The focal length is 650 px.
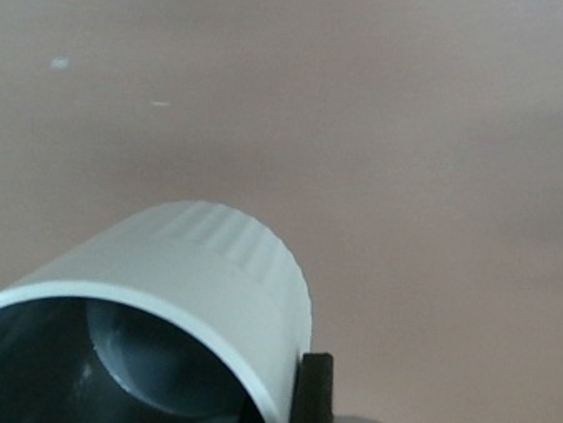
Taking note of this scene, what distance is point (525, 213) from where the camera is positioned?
386mm

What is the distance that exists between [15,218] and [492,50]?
32.8 centimetres

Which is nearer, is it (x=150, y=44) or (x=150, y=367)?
(x=150, y=367)

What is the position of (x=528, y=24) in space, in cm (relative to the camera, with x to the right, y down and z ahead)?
(13.8, -10.4, 34.2)

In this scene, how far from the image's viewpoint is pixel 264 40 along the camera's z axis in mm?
373

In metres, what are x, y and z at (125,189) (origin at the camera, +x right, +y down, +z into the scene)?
(-0.100, -0.015, 0.428)

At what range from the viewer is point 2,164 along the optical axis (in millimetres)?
437

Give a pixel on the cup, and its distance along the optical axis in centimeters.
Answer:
(160,300), 12.5 centimeters

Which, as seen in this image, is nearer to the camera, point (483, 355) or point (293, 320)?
point (293, 320)

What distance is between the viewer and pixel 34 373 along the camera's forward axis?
0.181 metres

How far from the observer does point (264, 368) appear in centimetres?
13.2

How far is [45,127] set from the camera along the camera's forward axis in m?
0.421

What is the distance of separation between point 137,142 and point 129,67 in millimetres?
48

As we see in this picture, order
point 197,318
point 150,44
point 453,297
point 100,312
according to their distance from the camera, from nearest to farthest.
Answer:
point 197,318
point 100,312
point 150,44
point 453,297

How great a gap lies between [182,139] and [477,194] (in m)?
0.186

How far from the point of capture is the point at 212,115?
15.65 inches

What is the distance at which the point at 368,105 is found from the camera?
377mm

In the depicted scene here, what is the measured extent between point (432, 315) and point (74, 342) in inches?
11.00
